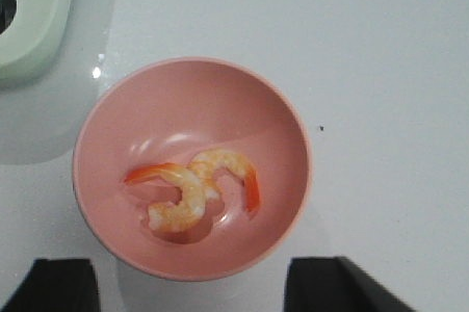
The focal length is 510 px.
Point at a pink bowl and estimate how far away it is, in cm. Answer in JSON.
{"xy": [181, 107], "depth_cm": 34.1}
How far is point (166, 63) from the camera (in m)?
0.317
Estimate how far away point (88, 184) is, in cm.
30.0
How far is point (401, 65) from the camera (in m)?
0.375
